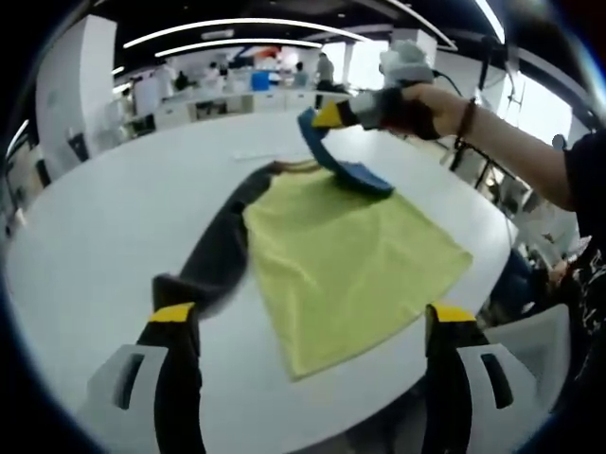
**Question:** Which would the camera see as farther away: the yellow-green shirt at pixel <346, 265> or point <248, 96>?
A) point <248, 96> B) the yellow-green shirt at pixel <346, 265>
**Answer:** A) point <248, 96>

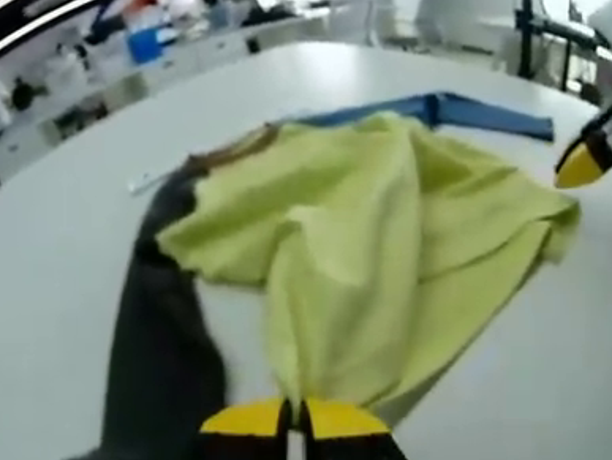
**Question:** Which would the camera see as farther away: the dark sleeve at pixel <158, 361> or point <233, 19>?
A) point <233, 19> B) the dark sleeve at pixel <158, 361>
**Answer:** A) point <233, 19>

